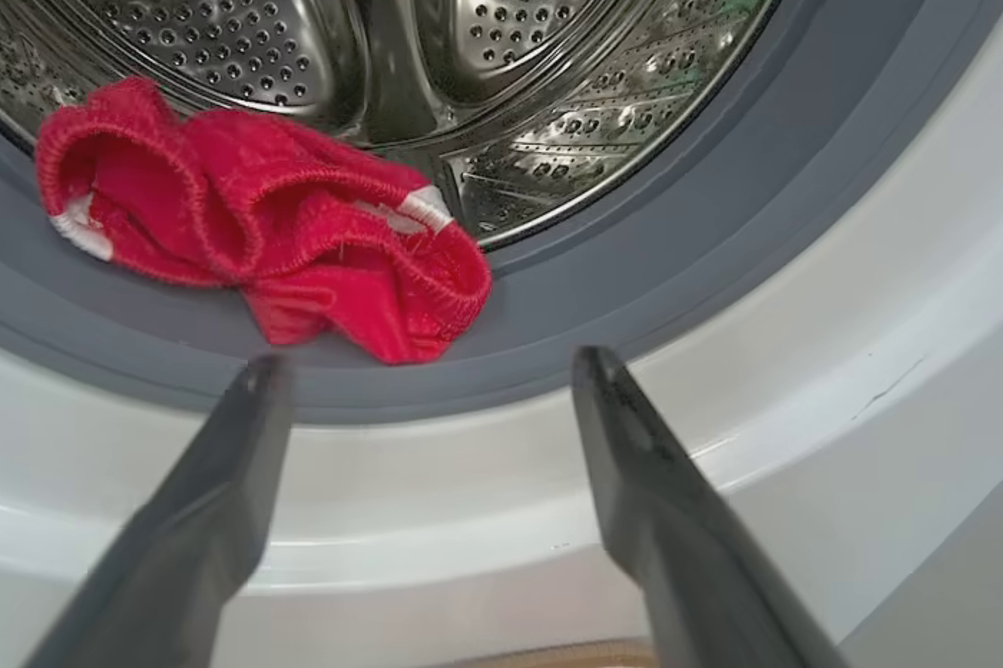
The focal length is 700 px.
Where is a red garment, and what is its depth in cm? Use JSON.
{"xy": [261, 228], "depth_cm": 21.3}
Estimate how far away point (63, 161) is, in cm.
19.1
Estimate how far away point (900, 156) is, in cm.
20.3
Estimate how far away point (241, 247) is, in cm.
21.4
